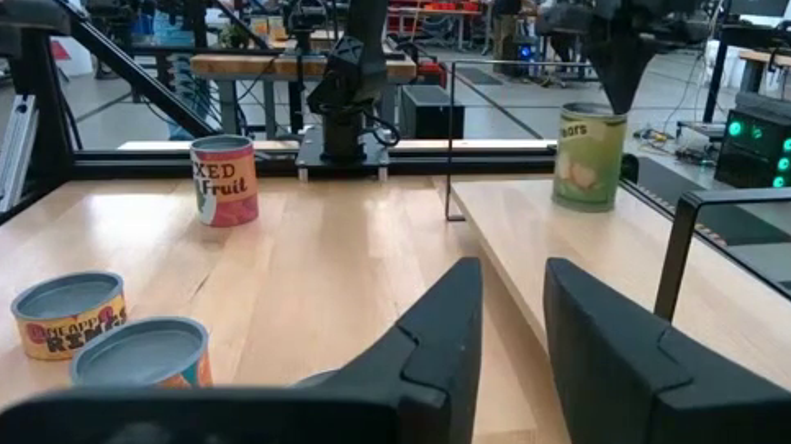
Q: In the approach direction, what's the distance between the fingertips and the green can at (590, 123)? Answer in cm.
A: The green can at (590, 123): 42.3 centimeters.
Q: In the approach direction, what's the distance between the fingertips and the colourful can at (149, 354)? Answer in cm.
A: The colourful can at (149, 354): 14.3 centimeters.
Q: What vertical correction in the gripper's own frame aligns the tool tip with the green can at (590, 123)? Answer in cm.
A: Move 5.8 centimeters down.
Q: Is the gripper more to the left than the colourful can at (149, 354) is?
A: No
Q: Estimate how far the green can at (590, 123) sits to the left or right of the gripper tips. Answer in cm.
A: 11.4 centimeters to the right or so.
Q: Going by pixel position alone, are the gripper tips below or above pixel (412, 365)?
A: In the image, the gripper tips are above pixel (412, 365).
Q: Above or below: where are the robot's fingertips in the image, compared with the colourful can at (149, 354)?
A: The robot's fingertips appear above the colourful can at (149, 354) in the image.
